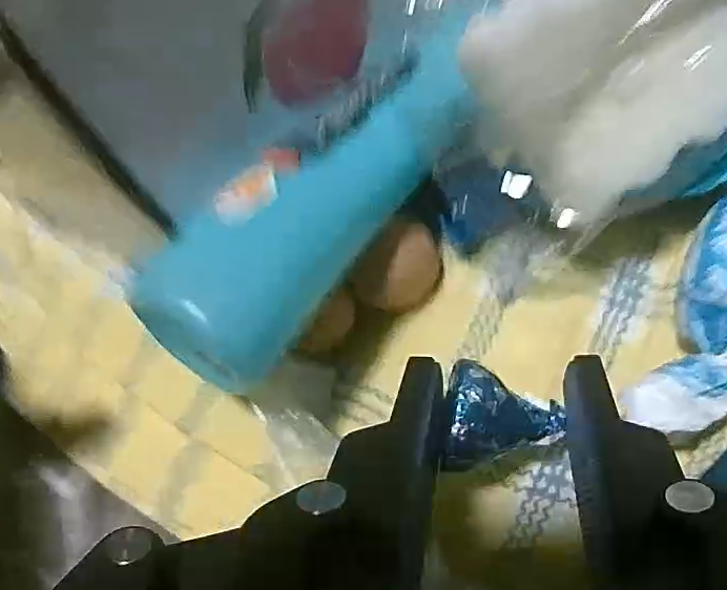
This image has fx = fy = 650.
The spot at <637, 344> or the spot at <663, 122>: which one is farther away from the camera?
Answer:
The spot at <637, 344>.
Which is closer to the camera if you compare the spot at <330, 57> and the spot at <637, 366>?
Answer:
The spot at <637, 366>.
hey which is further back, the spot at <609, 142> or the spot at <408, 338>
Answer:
The spot at <408, 338>.
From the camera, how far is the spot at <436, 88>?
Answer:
147 millimeters.
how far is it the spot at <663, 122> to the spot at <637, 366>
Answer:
54 millimeters.
